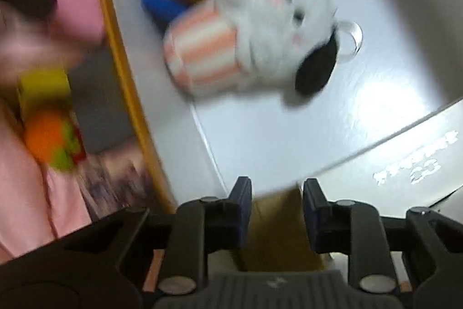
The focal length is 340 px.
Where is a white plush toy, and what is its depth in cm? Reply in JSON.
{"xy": [265, 29], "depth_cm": 19.6}
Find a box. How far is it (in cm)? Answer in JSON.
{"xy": [447, 17], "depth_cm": 23.6}
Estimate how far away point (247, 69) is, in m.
0.208
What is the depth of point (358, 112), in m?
0.244
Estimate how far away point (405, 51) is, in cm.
25.0
